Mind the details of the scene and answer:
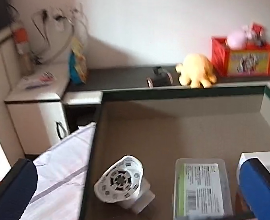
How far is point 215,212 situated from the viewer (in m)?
0.213

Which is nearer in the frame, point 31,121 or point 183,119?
point 183,119

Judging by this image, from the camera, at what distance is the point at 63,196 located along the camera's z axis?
277 mm

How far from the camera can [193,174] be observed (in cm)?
25.8

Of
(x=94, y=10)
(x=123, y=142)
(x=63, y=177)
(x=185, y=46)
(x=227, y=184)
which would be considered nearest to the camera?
(x=227, y=184)

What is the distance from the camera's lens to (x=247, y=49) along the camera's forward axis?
1.165m

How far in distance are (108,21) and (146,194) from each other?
3.883ft

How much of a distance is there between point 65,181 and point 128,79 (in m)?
0.983

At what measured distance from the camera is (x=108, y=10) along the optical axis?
123.8 centimetres

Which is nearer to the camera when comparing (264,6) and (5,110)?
(5,110)

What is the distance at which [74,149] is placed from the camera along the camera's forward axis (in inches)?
13.79

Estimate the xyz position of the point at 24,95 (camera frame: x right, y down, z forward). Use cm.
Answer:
(-52.8, -6.2, 109.2)

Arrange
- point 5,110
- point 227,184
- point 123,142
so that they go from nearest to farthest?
point 227,184 < point 123,142 < point 5,110

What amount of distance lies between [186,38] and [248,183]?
52.43 inches

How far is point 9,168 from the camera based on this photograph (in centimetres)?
110.4

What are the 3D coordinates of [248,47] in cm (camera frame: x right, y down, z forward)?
(61.5, -33.0, 119.6)

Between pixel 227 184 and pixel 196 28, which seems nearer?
pixel 227 184

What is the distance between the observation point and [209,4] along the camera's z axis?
123.6 cm

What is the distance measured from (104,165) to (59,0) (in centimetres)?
116.9

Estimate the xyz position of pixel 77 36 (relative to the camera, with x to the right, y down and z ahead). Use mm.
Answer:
(-319, -403, 1290)

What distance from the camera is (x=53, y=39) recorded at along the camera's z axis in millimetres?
1278

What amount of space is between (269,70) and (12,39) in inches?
55.85

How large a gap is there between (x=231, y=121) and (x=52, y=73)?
1.039 meters
